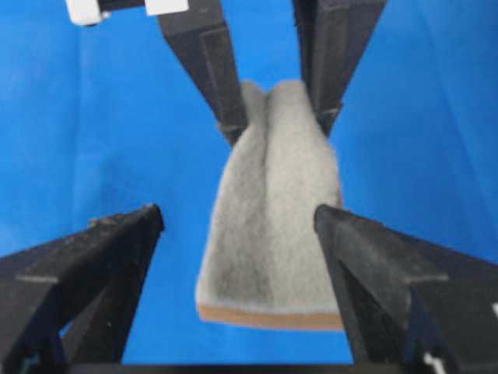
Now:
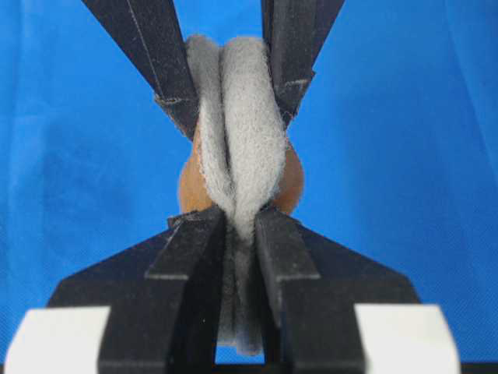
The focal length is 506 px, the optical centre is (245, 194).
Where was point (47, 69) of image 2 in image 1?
[103, 118]
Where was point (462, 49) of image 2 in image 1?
[460, 94]
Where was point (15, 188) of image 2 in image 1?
[76, 217]
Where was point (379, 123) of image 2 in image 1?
[390, 158]
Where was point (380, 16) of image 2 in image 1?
[388, 68]
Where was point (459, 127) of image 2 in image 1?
[460, 160]
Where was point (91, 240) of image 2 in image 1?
hidden
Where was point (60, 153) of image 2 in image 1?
[114, 188]
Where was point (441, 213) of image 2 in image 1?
[448, 234]
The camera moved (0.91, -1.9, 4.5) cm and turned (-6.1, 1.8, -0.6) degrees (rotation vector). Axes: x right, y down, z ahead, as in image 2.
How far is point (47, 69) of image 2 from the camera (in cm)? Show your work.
In image 1: (103, 118)
Lens distortion: small
With the camera's turn undone = (103, 118) rotated by (6.1, -1.8, 0.6) degrees = (83, 59)
Shift in x = 83 − 47 = 36 px
Pixels from centre = 83 − 245 = -162 px
Depth = (focal length × move right − pixels from centre × move ahead) ÷ shift = (506 × 0.91 − (-162) × 4.5) ÷ 36 = (460.46 − (-729)) ÷ 36 = 1189.46 ÷ 36 = 33.0 cm
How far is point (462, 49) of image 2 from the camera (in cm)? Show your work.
In image 1: (460, 94)
Lens distortion: small
With the camera's turn undone = (460, 94) rotated by (6.1, -1.8, 0.6) degrees = (448, 41)
Shift in x = 448 − 462 = -14 px
Pixels from centre = 448 − 245 = 203 px
Depth = (focal length × move right − pixels from centre × move ahead) ÷ shift = (506 × 0.91 − 203 × 4.5) ÷ (-14) = (460.46 − 913.5) ÷ (-14) = -453.04 ÷ (-14) = 32.4 cm
